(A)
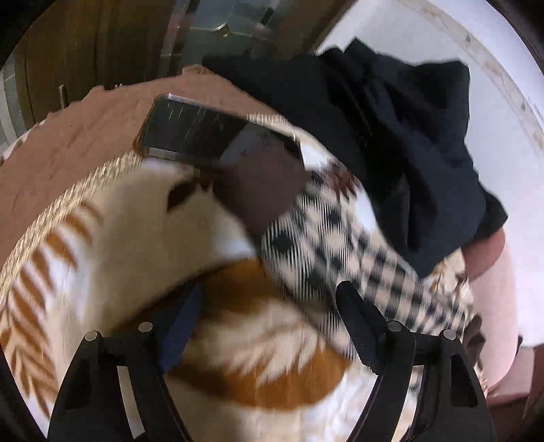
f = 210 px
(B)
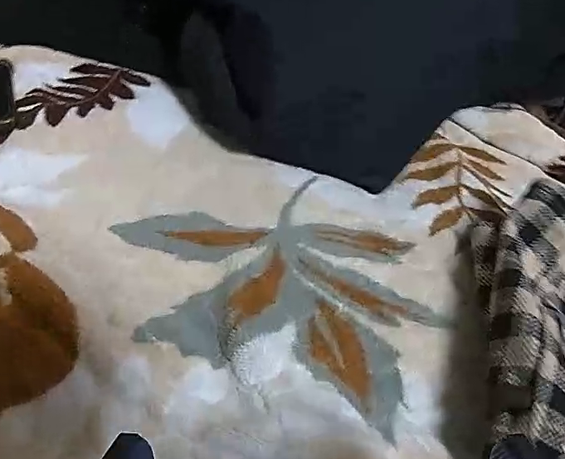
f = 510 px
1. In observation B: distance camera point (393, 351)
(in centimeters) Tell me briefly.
Looks like 22.3 centimeters.
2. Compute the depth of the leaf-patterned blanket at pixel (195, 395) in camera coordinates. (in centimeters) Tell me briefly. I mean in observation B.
I'd estimate 18.1 centimeters.
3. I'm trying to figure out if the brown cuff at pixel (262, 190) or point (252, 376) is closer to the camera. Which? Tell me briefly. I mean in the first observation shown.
Going with point (252, 376).
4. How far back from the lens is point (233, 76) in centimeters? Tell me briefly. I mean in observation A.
Approximately 22.7 centimeters.
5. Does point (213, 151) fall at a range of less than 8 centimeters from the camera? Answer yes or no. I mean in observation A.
no
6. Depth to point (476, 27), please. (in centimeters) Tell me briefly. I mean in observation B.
Roughly 32.2 centimeters from the viewpoint.
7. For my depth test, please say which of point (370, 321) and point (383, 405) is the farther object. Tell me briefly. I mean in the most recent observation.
Point (370, 321) is the farther one.
